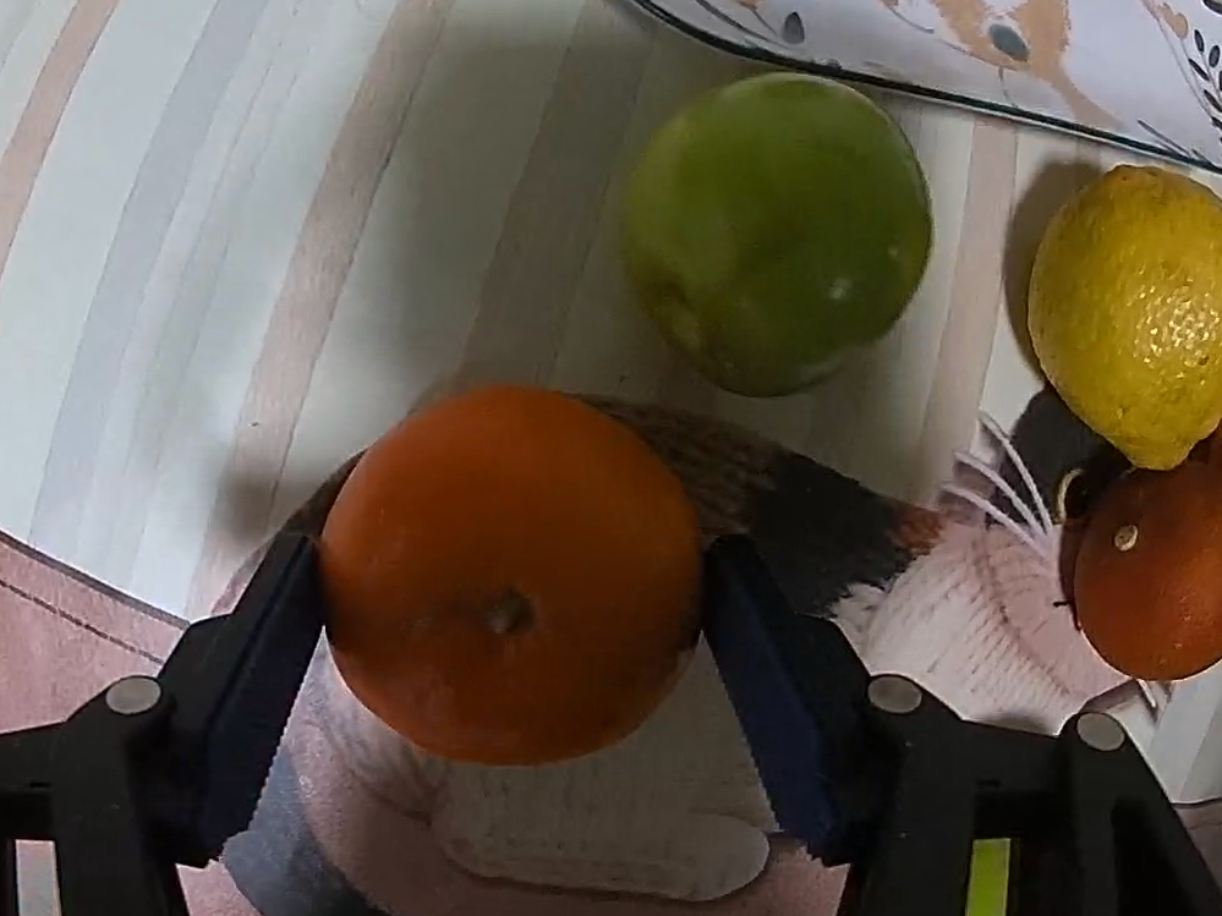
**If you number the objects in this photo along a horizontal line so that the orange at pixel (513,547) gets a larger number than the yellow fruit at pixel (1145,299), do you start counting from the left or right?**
Right.

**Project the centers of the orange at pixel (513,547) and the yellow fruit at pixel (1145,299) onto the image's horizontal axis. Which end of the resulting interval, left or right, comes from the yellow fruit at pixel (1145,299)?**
Right.

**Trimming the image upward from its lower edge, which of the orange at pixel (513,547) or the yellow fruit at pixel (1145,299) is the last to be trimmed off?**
The yellow fruit.

